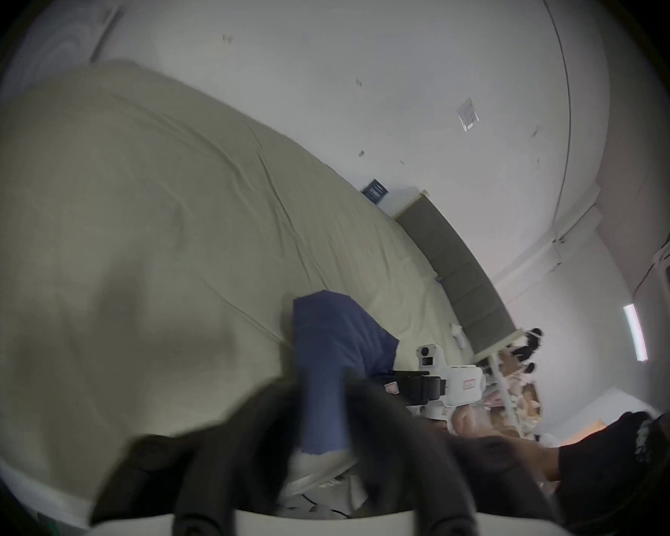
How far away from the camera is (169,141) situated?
237 millimetres

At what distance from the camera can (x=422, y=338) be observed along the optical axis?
0.642 meters

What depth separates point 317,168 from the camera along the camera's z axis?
33.67 inches

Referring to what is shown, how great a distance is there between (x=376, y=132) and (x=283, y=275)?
1146 mm

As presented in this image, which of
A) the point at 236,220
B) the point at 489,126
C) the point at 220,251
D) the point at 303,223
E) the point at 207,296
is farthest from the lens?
the point at 489,126

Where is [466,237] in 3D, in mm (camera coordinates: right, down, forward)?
(1199, -290, 1723)

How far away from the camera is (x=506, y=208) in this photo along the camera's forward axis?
1.560m

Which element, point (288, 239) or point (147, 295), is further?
point (288, 239)

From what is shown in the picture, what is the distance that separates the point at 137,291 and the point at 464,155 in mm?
1836

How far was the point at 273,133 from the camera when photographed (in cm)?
68.6

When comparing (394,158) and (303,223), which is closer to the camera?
(303,223)

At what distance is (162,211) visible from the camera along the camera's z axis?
0.185 meters

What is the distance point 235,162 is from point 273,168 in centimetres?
13.3

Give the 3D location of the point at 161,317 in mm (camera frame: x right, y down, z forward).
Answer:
(-146, 41, 137)

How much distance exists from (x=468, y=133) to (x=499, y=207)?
81.4 centimetres

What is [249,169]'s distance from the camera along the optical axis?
38.7 centimetres

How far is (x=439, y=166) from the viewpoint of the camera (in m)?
1.339

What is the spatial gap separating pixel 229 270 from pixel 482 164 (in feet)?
6.266

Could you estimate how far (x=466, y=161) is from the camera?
131.8 centimetres

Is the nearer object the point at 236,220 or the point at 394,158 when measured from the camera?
the point at 236,220

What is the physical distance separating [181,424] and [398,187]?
160.9cm

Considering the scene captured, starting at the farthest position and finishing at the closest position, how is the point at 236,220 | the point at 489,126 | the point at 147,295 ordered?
the point at 489,126
the point at 236,220
the point at 147,295

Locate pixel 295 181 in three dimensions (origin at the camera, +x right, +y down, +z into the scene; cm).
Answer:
(-10.4, -23.5, 54.7)
